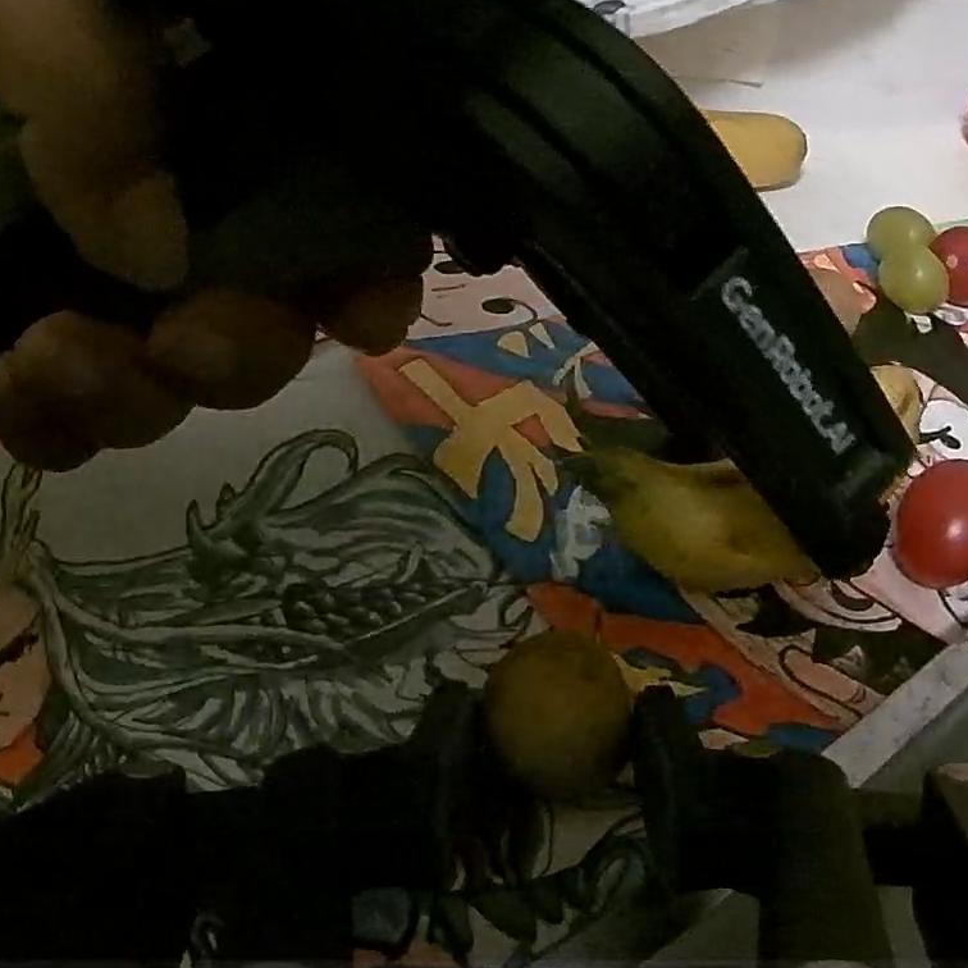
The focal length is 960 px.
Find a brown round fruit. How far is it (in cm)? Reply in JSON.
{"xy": [555, 693], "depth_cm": 13.2}
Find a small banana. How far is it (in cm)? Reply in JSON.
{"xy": [697, 525], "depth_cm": 18.8}
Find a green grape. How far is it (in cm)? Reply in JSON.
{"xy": [896, 231], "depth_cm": 33.9}
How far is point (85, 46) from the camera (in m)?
0.097
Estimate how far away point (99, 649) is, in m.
0.168
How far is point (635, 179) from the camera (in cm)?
10.4
